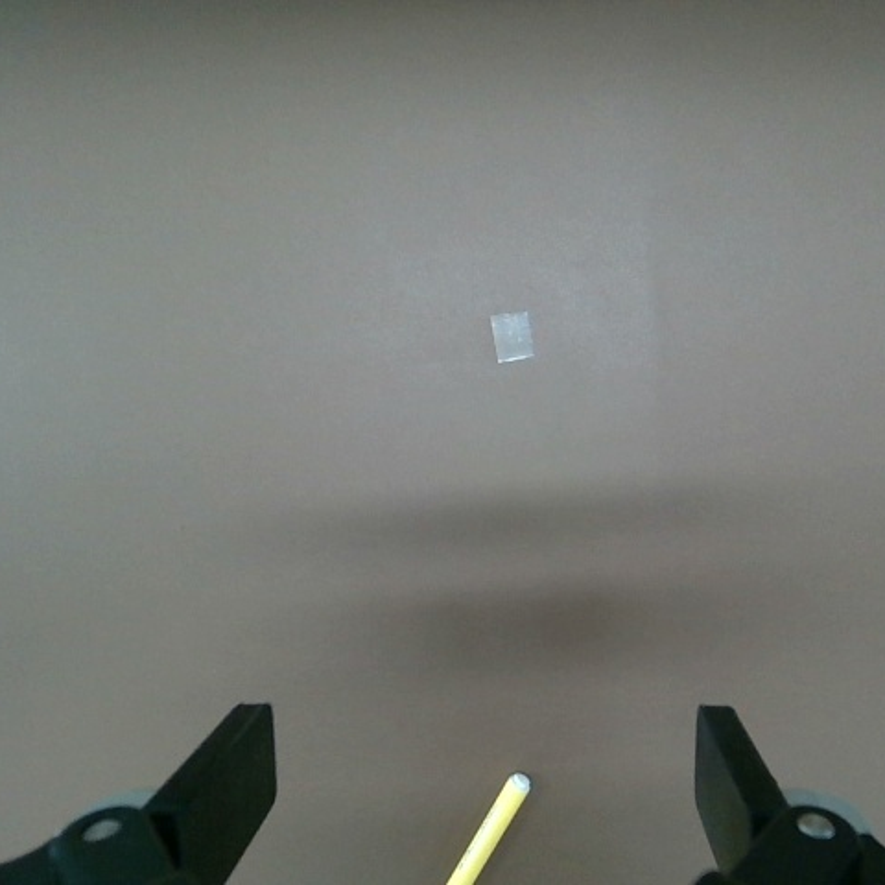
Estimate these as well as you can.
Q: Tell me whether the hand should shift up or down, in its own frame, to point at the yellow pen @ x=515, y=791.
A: It's down in the gripper's frame.
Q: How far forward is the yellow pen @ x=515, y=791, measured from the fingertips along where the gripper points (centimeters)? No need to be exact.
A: That'd be 30 centimeters.
